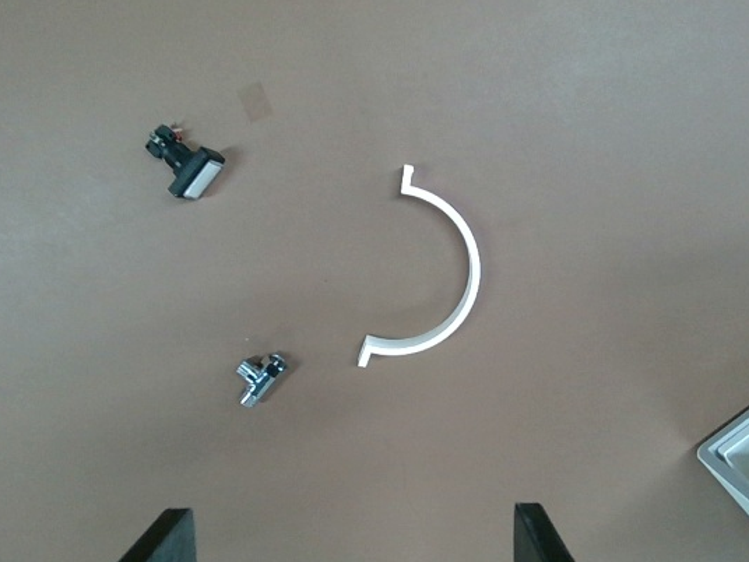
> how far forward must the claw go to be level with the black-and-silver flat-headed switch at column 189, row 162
32.5 centimetres
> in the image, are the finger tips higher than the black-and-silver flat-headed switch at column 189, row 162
No
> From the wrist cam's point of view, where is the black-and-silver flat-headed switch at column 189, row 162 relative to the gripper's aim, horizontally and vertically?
Left 16.8 centimetres, up 16.7 centimetres
